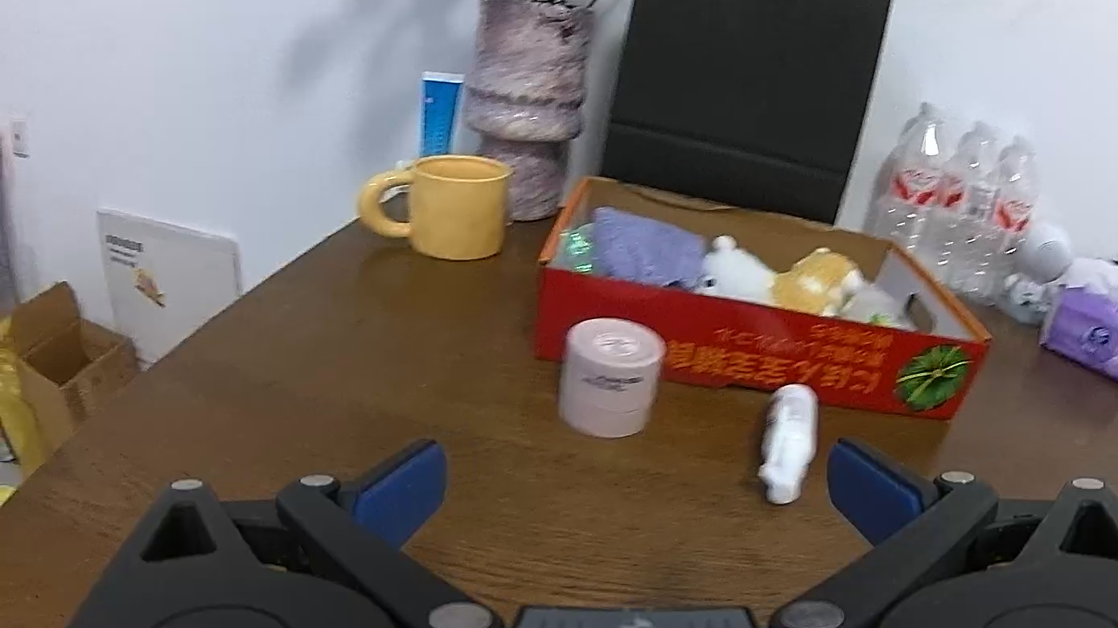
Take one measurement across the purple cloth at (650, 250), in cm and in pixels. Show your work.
Physical size ≈ 9.2 cm
Opposite edges: (592, 238), (703, 262)
Size in pixels = sqrt((703 - 592)^2 + (262 - 238)^2) = 114 px
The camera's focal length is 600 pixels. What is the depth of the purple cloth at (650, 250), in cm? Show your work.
Distance from the camera = focal length * physical size / size in pixels = 600 * 9.2 / 114 = 48.4 cm
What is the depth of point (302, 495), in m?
0.085
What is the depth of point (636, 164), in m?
0.603
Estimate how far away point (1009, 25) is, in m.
0.604
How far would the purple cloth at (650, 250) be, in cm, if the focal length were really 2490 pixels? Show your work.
Distance from the camera = focal length * physical size / size in pixels = 2490 * 9.2 / 114 = 200.9 cm
